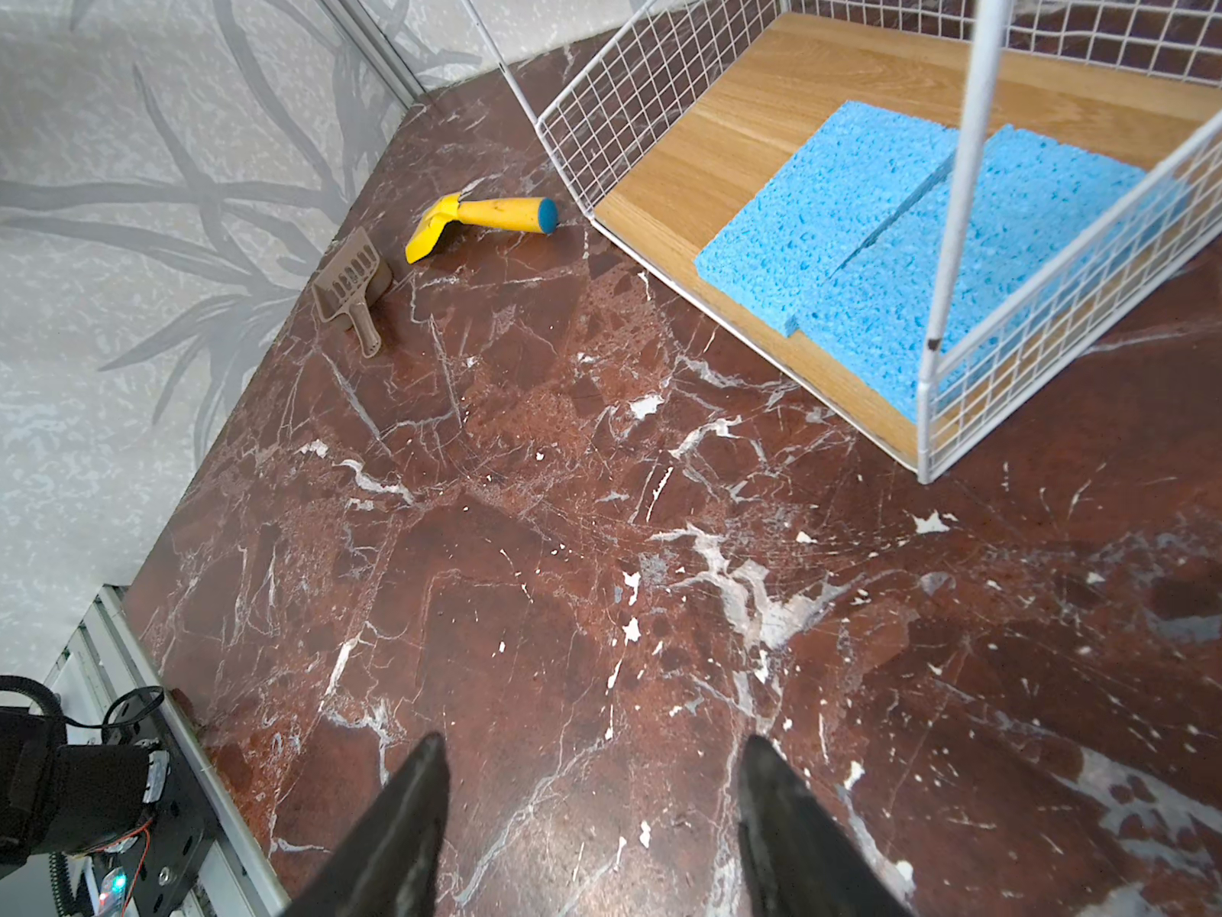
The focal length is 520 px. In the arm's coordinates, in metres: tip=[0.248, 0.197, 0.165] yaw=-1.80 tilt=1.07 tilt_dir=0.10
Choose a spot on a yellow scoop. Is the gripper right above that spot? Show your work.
Yellow scoop: at (525, 215)
Spot straight below the gripper: (773, 763)
Offset right in the picture ≈ -0.125 m
Offset up in the picture ≈ 0.370 m
Picture right, in the arm's axes = (cos(yaw), sin(yaw)) = (cos(-1.80), sin(-1.80)) = (-0.227, -0.974)
Picture up, in the arm's axes = (-sin(yaw), cos(yaw)) = (0.974, -0.227)
Move = offset right × picture right + offset up × picture up = -0.125 × (-0.227, -0.974) + 0.370 × (0.974, -0.227) = (0.389, 0.038) m
Goal = tip + move = (0.248, 0.197) + (0.389, 0.038) = (0.637, 0.235) m
Length of the move = √(0.389² + 0.038²) = 0.391 m
Lined up (within 0.02 m)? 0.391 ≥ 0.02, so no
